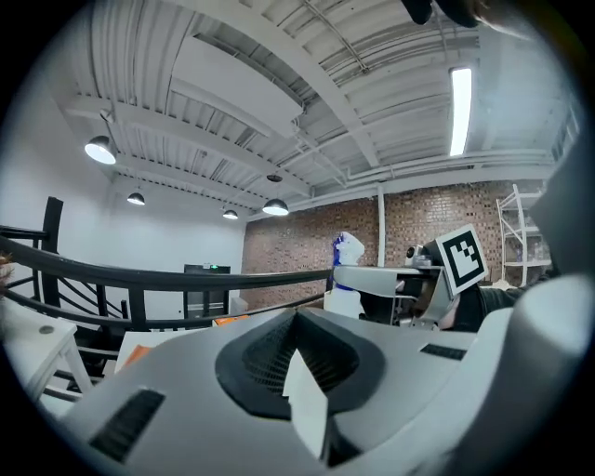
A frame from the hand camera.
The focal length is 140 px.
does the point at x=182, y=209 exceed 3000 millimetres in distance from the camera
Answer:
Yes.
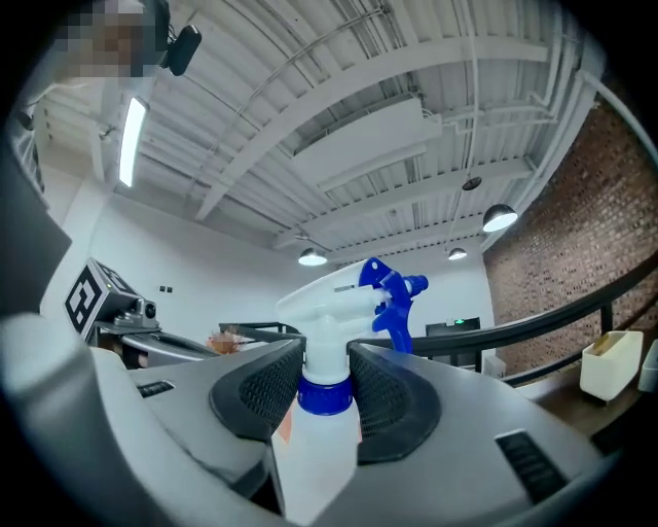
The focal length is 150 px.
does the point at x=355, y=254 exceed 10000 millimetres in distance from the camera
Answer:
No.
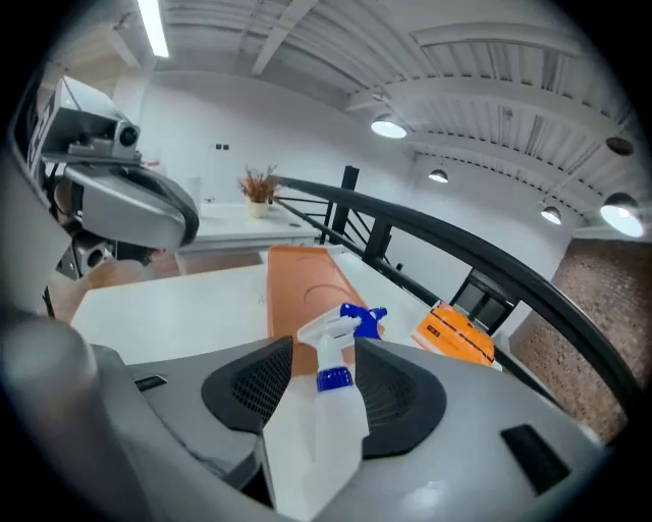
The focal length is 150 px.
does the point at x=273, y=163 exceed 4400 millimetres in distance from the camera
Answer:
No.
